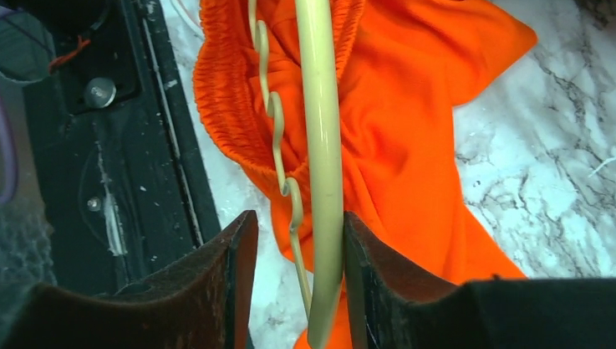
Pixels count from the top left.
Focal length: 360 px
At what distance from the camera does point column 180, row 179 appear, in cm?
32 centimeters
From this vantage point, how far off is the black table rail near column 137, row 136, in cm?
33 centimeters
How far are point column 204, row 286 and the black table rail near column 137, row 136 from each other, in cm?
29 centimeters
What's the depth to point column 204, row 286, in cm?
8 centimeters
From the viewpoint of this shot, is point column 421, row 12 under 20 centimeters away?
no
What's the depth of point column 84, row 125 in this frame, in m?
0.33 meters
